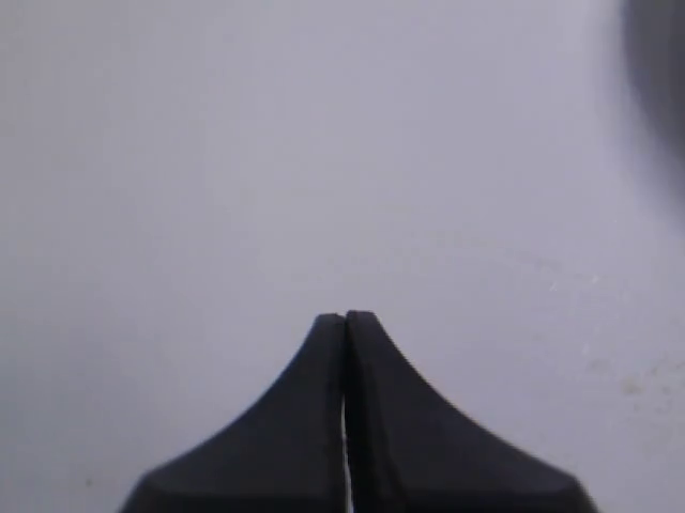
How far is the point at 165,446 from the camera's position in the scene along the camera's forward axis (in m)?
0.305

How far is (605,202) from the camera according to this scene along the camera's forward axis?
267mm

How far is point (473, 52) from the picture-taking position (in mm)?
253

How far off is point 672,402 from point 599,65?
7.29 inches

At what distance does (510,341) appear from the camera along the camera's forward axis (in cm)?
28.6

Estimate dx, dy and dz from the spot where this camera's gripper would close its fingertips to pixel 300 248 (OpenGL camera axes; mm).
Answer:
(-23, 24, -157)

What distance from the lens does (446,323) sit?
0.284 meters

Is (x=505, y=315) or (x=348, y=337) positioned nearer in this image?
(x=348, y=337)

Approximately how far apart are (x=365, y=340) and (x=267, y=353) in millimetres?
201

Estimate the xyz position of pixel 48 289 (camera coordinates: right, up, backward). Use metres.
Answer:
(-0.157, -0.030, -0.285)

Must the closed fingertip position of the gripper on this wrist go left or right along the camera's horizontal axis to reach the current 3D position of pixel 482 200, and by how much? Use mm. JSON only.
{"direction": "right", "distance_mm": 70}

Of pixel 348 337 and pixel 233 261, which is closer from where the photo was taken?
pixel 348 337

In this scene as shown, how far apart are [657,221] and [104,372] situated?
0.998ft

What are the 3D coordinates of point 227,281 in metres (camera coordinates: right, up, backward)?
(-0.061, -0.026, -0.282)

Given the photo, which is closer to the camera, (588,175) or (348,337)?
(348,337)

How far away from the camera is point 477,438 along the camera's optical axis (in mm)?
67

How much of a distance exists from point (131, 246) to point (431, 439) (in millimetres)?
246

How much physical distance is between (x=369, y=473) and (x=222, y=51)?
0.758 feet

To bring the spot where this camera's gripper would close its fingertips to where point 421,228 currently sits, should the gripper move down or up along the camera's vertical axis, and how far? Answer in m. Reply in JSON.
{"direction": "up", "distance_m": 0.034}

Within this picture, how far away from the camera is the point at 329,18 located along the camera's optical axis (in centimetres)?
25.1

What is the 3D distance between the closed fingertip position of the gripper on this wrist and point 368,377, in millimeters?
35

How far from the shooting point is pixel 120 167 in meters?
0.270

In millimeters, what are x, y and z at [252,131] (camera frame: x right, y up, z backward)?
(-44, 50, -264)

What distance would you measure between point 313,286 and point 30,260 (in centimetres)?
15.0

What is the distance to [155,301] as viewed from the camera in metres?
0.285
